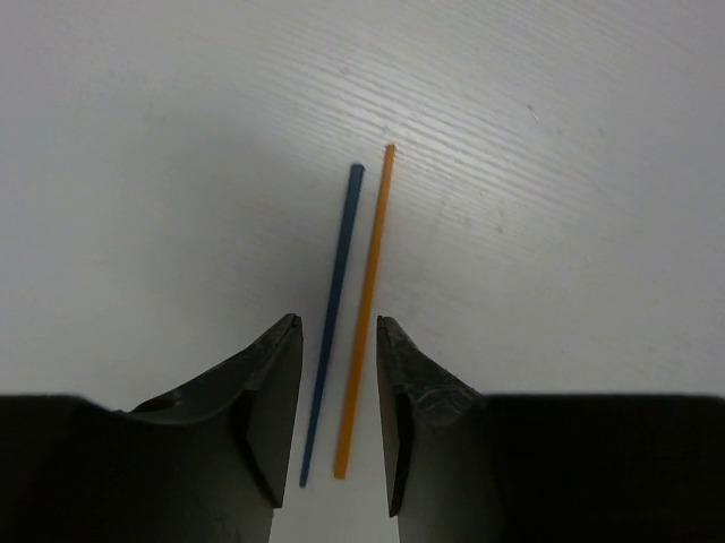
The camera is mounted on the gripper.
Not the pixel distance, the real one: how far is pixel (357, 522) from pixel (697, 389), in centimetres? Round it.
21 centimetres

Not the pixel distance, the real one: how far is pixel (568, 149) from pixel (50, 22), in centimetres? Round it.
26 centimetres

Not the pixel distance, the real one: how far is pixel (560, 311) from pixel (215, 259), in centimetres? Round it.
18 centimetres

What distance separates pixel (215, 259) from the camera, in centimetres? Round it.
23 centimetres

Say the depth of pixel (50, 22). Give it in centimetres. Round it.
21 centimetres

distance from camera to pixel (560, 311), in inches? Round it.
9 inches

